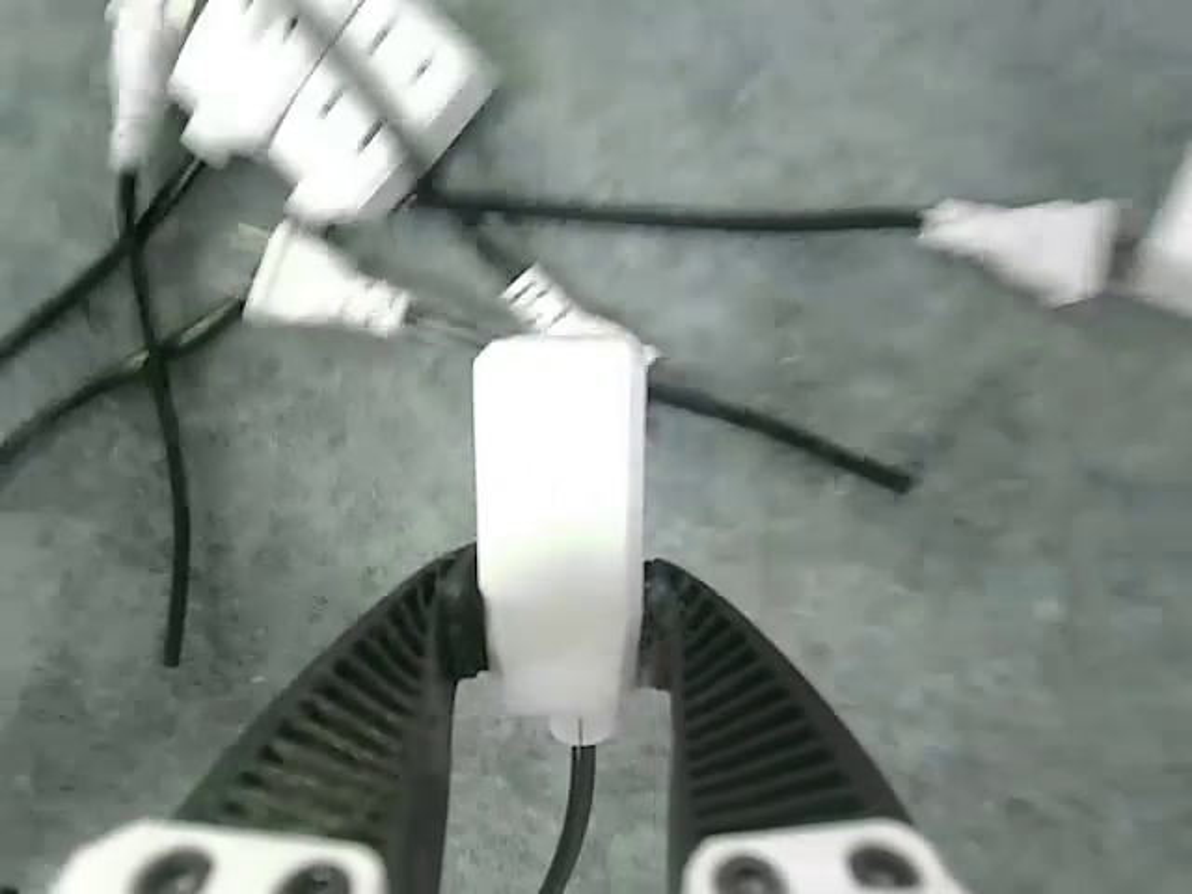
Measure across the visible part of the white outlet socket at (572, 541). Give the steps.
Actual size ≈ 2.3 cm
Opposite edges: (477, 541), (641, 541)
Size in the image = 641 - 477 = 164 px
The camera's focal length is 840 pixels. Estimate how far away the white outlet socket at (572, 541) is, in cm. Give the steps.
Depth = focal length * actual size / size in the image = 840 * 2.3 / 164 = 11.8 cm
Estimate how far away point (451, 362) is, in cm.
23.1
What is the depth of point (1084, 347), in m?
0.21
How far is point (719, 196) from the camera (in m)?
0.21
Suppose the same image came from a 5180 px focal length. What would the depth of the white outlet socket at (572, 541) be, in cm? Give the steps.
Depth = focal length * actual size / size in the image = 5180 * 2.3 / 164 = 72.6 cm
